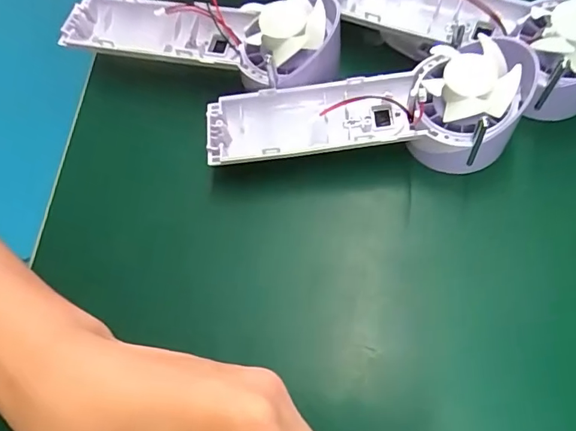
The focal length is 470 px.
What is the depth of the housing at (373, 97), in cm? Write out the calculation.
Edges: (207, 164), (535, 91)
Real size ≈ 19.2 cm
Size in pixels = √((535 - 207)² + (164 - 91)²) = 336 px
Depth = focal length · real size / size in pixels = 470 · 19.2 / 336 = 26.9 cm
